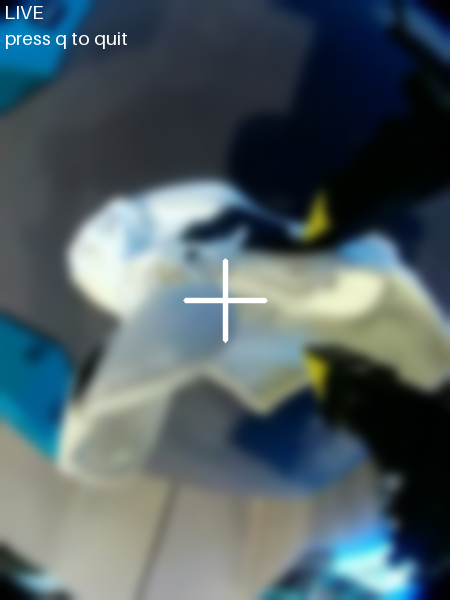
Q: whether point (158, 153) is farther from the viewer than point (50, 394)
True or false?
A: False.
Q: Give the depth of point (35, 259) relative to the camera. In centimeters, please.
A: 22.2 centimeters.
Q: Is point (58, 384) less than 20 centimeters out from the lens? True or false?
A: False.
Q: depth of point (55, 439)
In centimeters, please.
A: 25.7 centimeters.
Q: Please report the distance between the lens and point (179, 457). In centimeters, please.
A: 41.1 centimeters.
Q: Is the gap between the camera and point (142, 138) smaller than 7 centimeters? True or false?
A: False.
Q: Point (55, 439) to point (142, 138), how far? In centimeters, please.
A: 47.1 centimeters.
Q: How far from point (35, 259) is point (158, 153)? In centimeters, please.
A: 22.7 centimeters.
